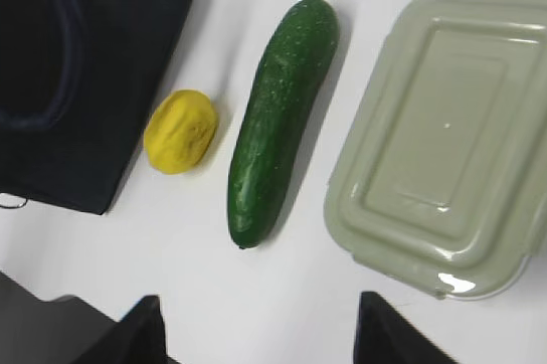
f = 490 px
In this picture, the lunch bag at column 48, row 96 is left of the gripper or right? Reply in plain English. -> Should be left.
In this picture, the lemon is left of the gripper or right? Reply in plain English. -> Should be left.
In this picture, the lunch box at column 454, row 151 is left of the gripper or right? Reply in plain English. -> Should be right.
In this picture, the cucumber is left of the gripper or right? Reply in plain English. -> Should be right.
What's the approach distance from the fingertips to the lunch bag? Reply in plain English. -> About 24.5 cm.
How far forward, along the gripper's axis, is the lemon from the tips of the jaws? Reply in plain English. -> Still 27.1 cm.
